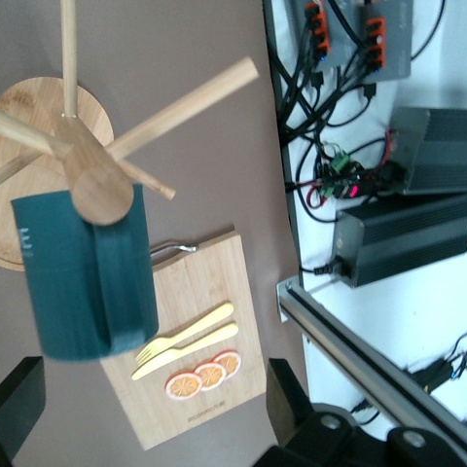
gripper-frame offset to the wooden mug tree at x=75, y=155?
left by 1.4 in / up by 3.9 in / forward by 0.6 in
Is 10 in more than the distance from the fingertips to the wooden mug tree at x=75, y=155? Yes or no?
yes
